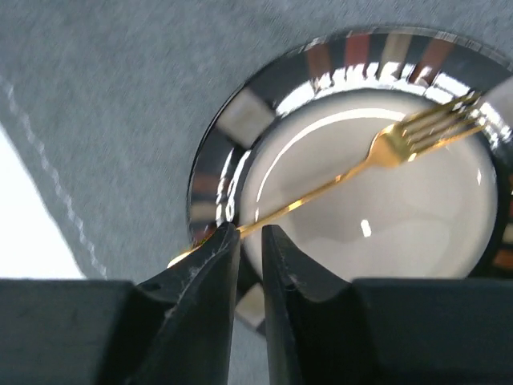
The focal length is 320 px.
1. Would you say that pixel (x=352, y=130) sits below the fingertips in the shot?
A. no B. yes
A. no
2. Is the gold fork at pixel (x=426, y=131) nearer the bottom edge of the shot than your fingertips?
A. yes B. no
B. no
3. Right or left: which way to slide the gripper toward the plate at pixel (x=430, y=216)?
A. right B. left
A. right
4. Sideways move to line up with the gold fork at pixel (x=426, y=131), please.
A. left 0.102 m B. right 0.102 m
B. right 0.102 m
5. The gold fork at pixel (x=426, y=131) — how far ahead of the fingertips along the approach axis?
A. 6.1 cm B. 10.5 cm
A. 6.1 cm
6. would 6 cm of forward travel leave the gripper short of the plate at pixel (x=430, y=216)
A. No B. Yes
A. No
